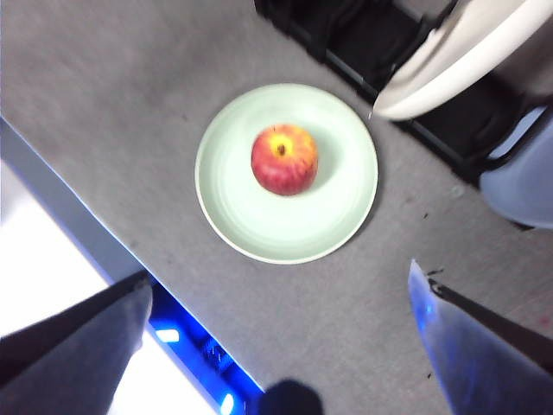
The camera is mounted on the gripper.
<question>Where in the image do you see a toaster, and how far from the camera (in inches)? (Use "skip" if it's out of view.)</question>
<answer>skip</answer>
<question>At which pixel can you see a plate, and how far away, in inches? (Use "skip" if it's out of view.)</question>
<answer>337,208, 17.0 inches</answer>
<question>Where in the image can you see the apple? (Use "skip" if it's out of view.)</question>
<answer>284,157</answer>
